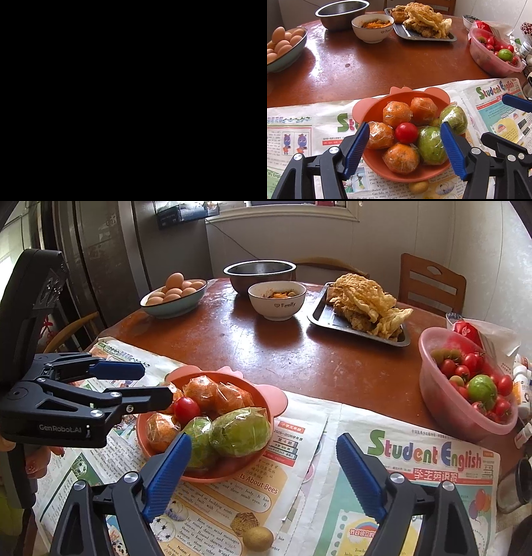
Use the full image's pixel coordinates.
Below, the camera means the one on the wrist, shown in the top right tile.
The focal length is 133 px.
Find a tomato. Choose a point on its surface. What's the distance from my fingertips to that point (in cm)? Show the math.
Where the fingertips would meet: at (404, 127), depth: about 13.1 cm
Tomato: at (406, 132), depth: about 16.0 cm
Forward = object depth - fingertip depth = 16.0 - 13.1 = 2.9 cm
Right of the fingertips: about 0.3 cm
Down from the fingertips: about 1.5 cm
Total distance = sqrt(forward^2 + right^2 + down^2) = sqrt(2.9^2 + 0.3^2 + 1.5^2) = 3.3 cm
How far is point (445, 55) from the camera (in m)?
0.35
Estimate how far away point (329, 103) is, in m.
0.20
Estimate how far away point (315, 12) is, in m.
0.77
